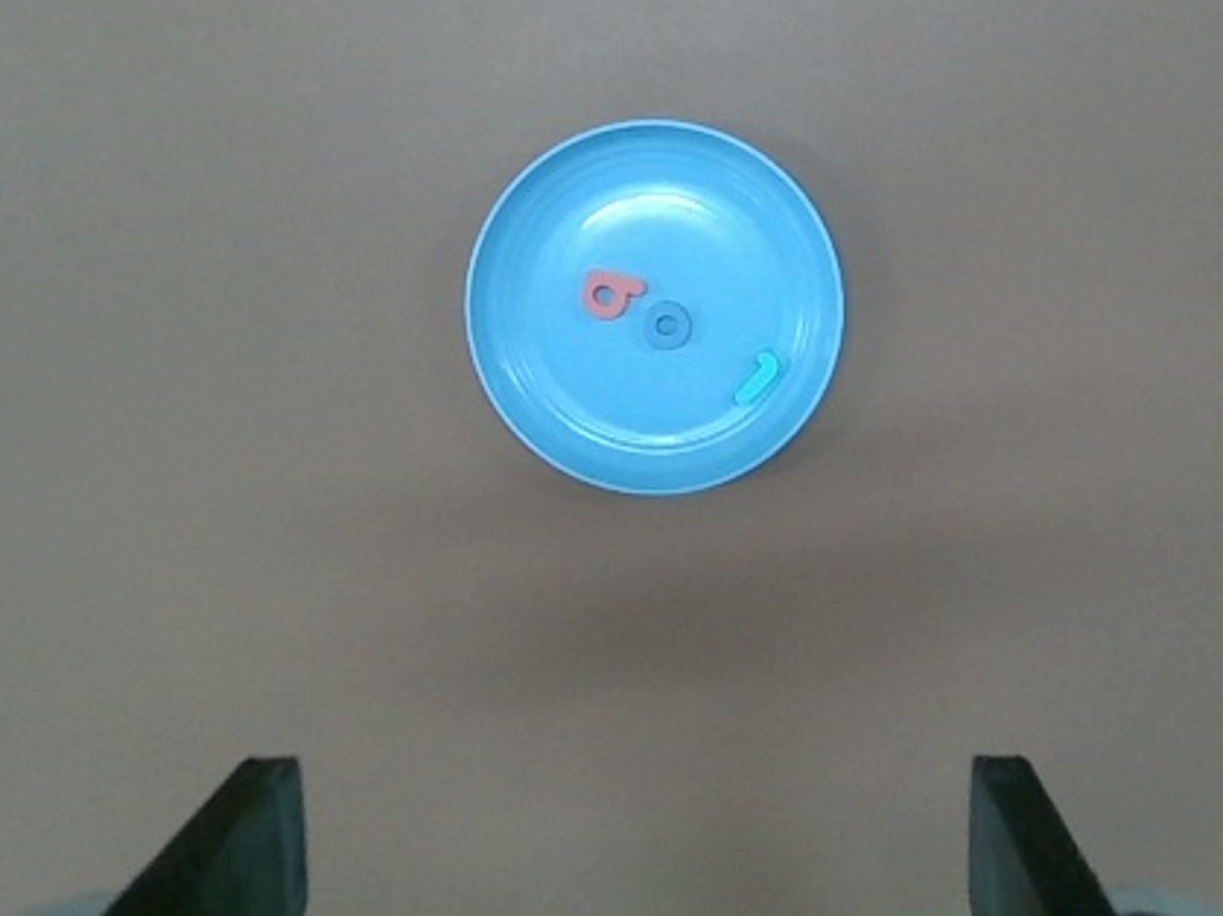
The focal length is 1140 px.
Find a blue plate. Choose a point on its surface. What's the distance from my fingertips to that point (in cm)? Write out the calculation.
Where the fingertips would meet: at (641, 781), depth ≈ 16.4 cm
Blue plate: at (655, 299), depth ≈ 60.8 cm
Ahead = object depth − fingertip depth = 60.8 − 16.4 = 44.4 cm
Right of the fingertips ≈ -2.0 cm
Down from the fingertips ≈ -9.2 cm
Total distance = √(ahead² + right² + down²) = √(44.4² + (-2.0)² + (-9.2)²) = 45.4 cm
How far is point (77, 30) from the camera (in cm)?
58.9
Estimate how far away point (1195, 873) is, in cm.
67.1
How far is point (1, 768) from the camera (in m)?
0.655
